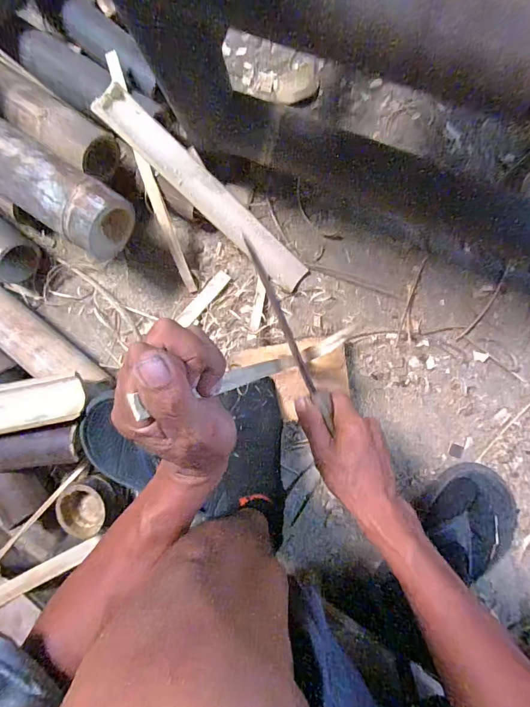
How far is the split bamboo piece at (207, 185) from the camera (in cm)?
53.0
